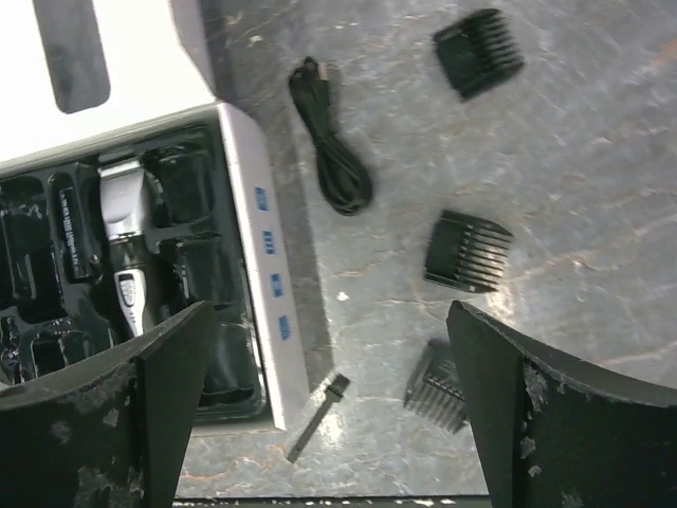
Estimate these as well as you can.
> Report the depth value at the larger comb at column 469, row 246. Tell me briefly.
I'd say 27.3cm.
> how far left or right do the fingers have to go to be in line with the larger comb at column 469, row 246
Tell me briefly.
Close to 9.0cm to the right.
